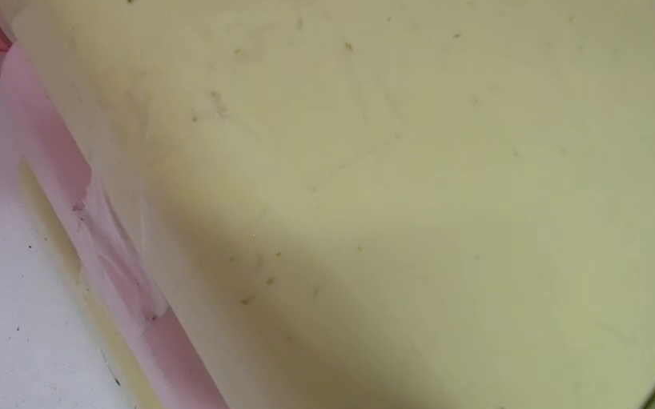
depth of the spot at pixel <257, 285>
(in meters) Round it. 0.11
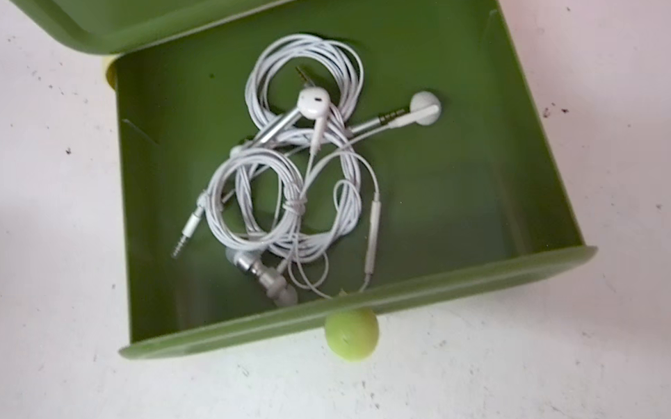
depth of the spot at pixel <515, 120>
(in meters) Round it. 0.23
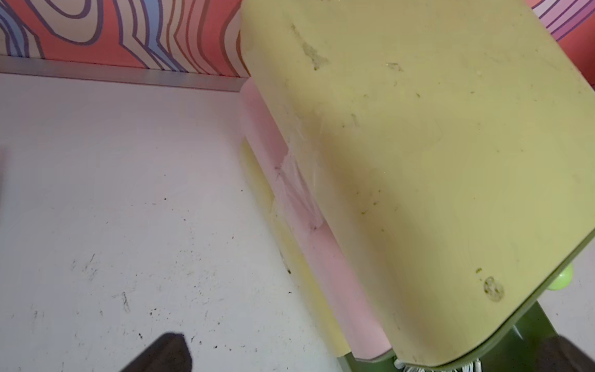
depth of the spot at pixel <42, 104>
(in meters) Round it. 0.39
